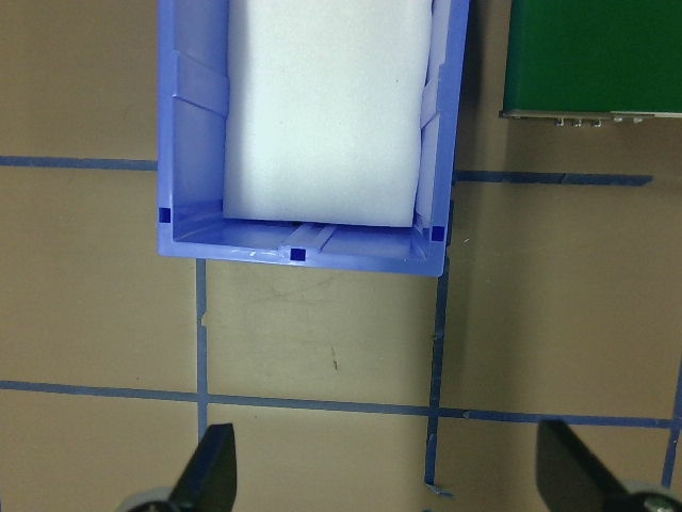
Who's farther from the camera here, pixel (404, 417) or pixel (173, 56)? Of the two, pixel (404, 417) and pixel (173, 56), the farther is pixel (404, 417).
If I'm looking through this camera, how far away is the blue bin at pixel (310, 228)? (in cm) The photo places the blue bin at pixel (310, 228) at a depth of 43.3 cm.
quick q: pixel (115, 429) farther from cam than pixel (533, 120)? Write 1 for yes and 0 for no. 1
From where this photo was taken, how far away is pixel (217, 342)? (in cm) The distance between the lens and pixel (217, 342) is 50.6 cm.
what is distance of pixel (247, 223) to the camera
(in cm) In camera coordinates, pixel (247, 223) has a depth of 45.1 cm.
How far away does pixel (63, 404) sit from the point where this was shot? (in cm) The distance between the lens and pixel (63, 404) is 53.3 cm.
